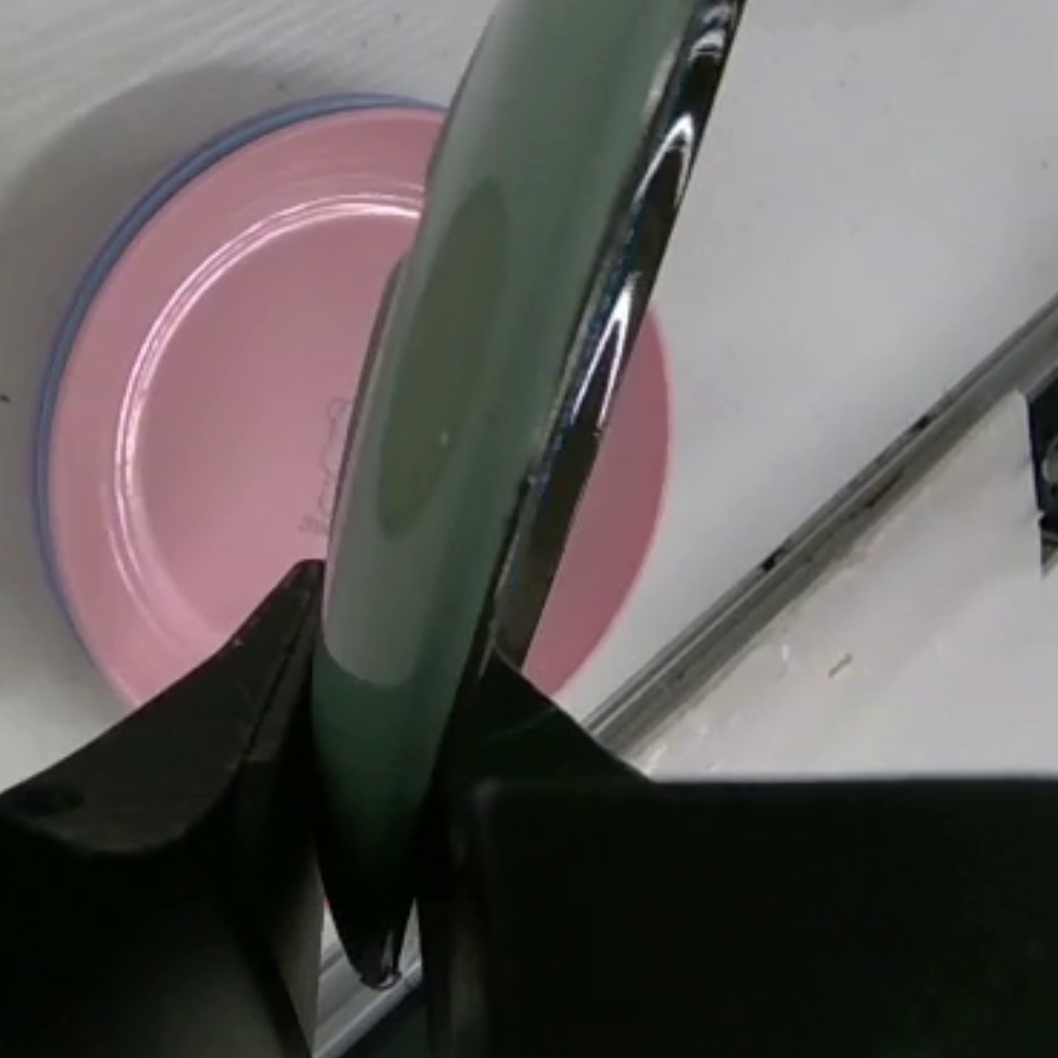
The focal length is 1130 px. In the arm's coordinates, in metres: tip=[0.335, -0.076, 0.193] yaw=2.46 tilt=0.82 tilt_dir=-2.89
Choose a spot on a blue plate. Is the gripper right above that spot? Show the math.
Blue plate: pixel (53, 379)
Spot straight below the gripper: (52, 399)
Offset right in the picture ≈ 0.003 m
Offset up in the picture ≈ 0.004 m
Picture right, in the arm's axes = (cos(yaw), sin(yaw)) = (cos(2.46), sin(2.46)) = (-0.777, 0.630)
Picture up, in the arm's axes = (-sin(yaw), cos(yaw)) = (-0.630, -0.777)
Move = offset right · picture right + offset up · picture up = 0.003 · (-0.777, 0.630) + 0.004 · (-0.630, -0.777) = (-0.005, -0.001) m
Goal = tip + move = (0.335, -0.076) + (-0.005, -0.001) = (0.330, -0.077) m
Distance to move = √((-0.005)² + (-0.001)²) = 0.005 m
Lined up (within 0.02 m)? 0.005 < 0.02, so yes
